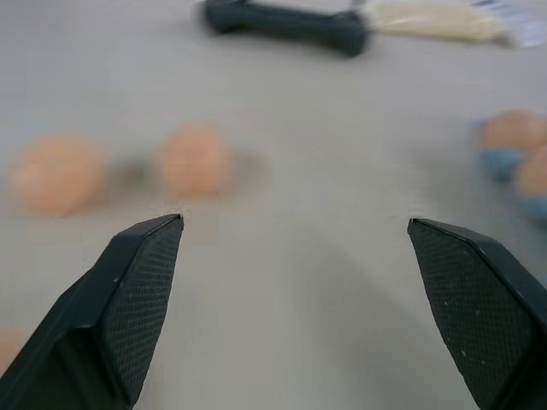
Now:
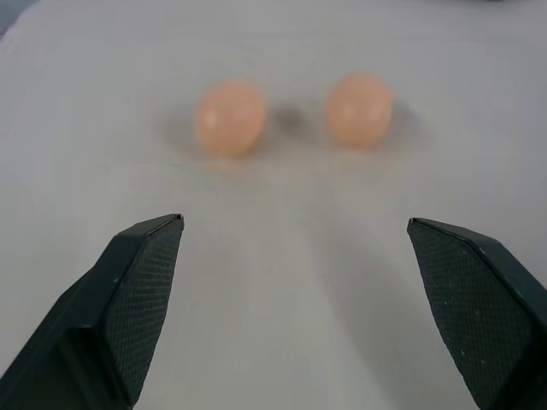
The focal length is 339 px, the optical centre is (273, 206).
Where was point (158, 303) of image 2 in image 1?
on the gripper
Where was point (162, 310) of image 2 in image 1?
on the gripper
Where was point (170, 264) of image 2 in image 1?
on the gripper
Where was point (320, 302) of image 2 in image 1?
hidden
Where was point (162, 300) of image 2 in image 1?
on the gripper
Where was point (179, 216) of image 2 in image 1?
on the gripper
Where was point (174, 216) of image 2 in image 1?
on the gripper
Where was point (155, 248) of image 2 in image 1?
on the gripper
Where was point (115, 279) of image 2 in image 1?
on the gripper
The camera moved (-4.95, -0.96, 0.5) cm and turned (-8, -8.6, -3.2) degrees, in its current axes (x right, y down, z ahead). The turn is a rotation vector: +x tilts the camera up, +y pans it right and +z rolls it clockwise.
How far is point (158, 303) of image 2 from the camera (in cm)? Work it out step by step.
In image 1: it moves with the camera, so can't triangulate
Estimated depth ≈ 8.1 cm
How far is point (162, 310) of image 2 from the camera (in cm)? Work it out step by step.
In image 1: it moves with the camera, so can't triangulate
Estimated depth ≈ 8.4 cm
